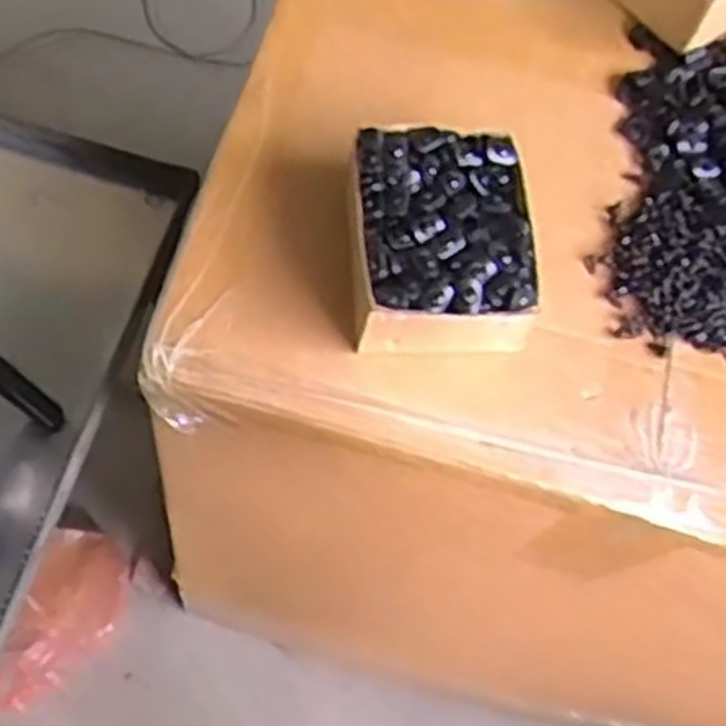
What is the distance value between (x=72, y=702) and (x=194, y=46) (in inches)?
42.63

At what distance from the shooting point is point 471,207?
0.569m

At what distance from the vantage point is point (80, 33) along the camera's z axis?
1.693 metres

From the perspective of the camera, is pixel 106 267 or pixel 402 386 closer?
pixel 402 386

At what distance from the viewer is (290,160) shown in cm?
63.1

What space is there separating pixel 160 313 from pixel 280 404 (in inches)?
3.63

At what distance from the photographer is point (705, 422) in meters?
0.594

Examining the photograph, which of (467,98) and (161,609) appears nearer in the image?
(467,98)

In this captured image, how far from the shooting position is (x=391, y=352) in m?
0.567

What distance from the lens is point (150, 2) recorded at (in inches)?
67.34

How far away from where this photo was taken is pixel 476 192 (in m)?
0.575

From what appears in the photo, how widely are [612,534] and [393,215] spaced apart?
9.08 inches

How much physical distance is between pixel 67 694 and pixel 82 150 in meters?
0.860

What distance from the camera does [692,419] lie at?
59.1cm

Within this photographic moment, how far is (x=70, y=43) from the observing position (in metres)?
1.687

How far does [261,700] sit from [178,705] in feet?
0.373

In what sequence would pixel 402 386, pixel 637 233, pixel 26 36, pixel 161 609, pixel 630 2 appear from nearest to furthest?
pixel 402 386 < pixel 637 233 < pixel 630 2 < pixel 161 609 < pixel 26 36

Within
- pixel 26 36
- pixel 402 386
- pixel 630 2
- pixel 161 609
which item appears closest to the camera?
pixel 402 386

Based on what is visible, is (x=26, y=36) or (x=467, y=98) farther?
(x=26, y=36)

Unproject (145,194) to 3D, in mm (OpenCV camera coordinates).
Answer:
(-165, -128, 737)

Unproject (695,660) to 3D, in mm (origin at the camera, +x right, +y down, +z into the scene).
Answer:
(251, 226, 774)

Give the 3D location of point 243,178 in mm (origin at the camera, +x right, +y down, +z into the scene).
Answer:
(-76, -117, 619)

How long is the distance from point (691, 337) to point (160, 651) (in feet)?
3.088
